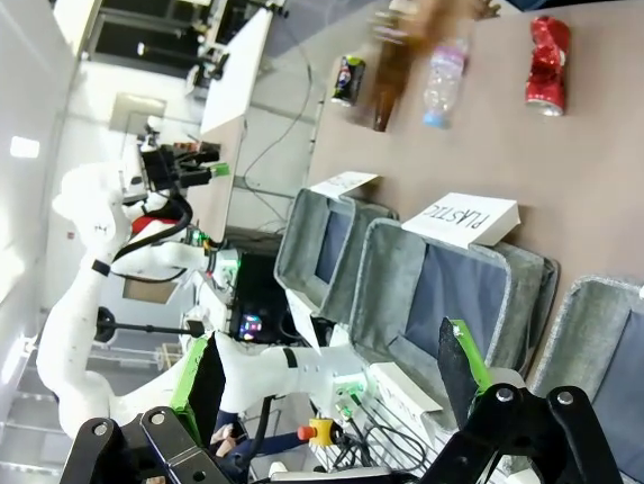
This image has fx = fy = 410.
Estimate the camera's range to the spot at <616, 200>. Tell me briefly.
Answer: Around 37.2 cm.
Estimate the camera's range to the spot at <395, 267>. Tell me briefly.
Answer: Around 66.0 cm.
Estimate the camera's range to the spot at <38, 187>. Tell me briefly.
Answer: Around 446.0 cm.
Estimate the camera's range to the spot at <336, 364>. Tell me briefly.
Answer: Around 94.8 cm.
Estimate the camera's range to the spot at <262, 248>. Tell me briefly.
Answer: Around 215.8 cm.
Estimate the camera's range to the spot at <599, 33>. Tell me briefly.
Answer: Around 38.4 cm.
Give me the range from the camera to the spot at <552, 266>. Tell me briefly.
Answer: 43.5 cm, roughly.
